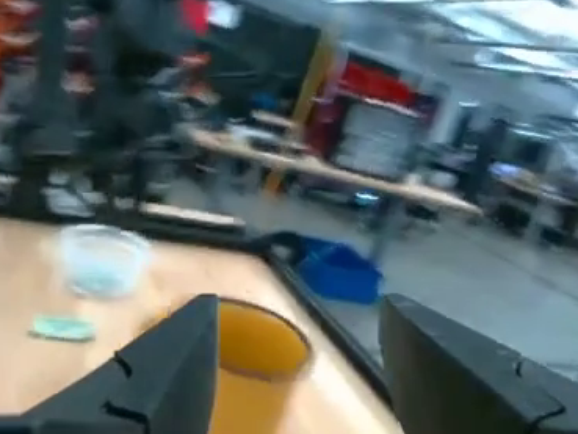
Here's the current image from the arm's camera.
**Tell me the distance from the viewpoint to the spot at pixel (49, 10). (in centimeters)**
61.1 centimeters

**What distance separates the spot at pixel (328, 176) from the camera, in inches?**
106.4 inches

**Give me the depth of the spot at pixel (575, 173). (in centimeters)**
571.7 centimeters

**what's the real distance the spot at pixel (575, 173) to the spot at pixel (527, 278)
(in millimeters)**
1398 millimeters

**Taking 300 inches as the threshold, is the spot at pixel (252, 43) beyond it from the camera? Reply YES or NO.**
NO

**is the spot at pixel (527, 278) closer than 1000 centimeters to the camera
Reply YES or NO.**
YES

